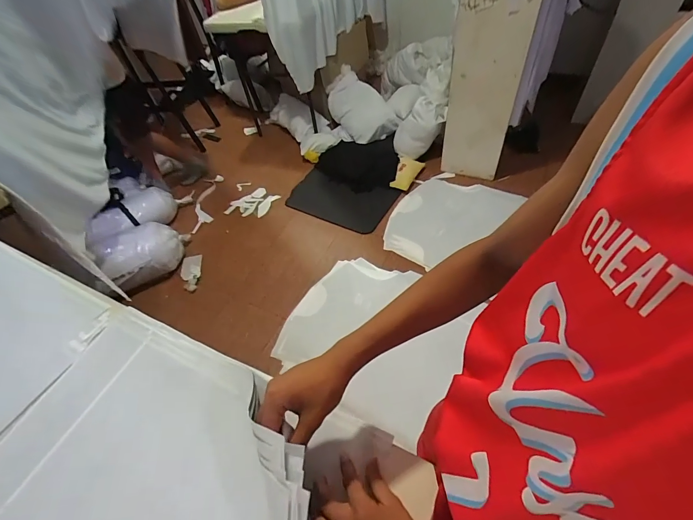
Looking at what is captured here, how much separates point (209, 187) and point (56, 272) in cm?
159.2

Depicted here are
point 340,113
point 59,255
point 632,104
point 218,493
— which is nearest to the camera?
point 632,104

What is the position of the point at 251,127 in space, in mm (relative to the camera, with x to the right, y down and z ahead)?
(-716, -998, 2586)

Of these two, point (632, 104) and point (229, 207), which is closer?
point (632, 104)

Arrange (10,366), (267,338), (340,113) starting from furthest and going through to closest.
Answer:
(340,113) > (267,338) > (10,366)

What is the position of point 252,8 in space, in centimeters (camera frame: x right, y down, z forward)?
(-42.8, -114.9, 157.0)

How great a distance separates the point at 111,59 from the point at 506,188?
6.354ft

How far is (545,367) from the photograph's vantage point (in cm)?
23.8

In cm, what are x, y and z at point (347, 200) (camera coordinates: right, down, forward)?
(0.5, -33.8, 193.3)

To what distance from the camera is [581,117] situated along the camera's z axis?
6.423 feet

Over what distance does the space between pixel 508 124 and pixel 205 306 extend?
1.691 meters

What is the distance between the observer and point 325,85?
7.018 feet

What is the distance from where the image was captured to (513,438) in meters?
0.257

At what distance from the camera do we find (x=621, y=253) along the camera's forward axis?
175 mm

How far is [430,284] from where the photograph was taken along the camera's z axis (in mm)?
413

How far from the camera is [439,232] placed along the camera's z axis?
5.877 feet

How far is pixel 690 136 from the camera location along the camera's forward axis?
0.157 meters

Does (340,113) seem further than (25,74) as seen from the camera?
Yes

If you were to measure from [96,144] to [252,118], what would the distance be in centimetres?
136.6

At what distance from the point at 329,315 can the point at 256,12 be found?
141.7 cm

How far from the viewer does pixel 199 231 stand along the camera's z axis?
1.929 meters

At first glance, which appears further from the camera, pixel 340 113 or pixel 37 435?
pixel 340 113

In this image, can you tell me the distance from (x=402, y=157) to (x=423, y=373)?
4.782ft
